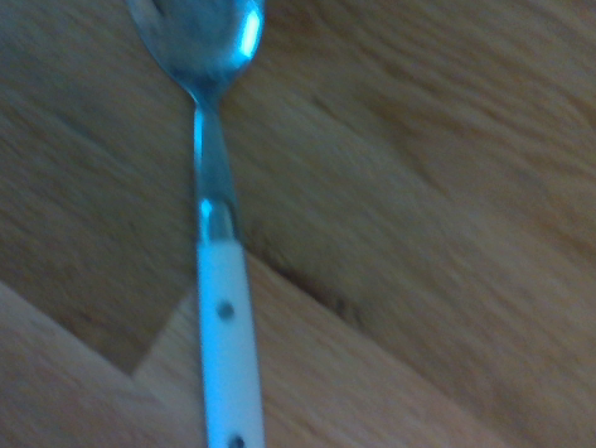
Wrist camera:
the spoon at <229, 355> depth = 0.226 m
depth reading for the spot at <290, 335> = 0.237 m
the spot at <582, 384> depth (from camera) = 0.239 m
